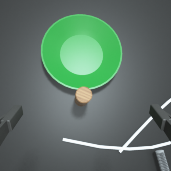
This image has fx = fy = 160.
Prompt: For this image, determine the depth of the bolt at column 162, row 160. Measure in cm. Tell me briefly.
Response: The bolt at column 162, row 160 is at a depth of 28.2 centimetres.

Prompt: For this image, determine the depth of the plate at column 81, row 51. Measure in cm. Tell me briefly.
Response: The plate at column 81, row 51 is at a depth of 33.1 centimetres.

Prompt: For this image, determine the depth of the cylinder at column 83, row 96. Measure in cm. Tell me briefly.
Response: The cylinder at column 83, row 96 is at a depth of 24.9 centimetres.

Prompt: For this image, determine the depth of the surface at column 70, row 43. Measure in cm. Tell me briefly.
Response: The surface at column 70, row 43 is at a depth of 33.3 centimetres.

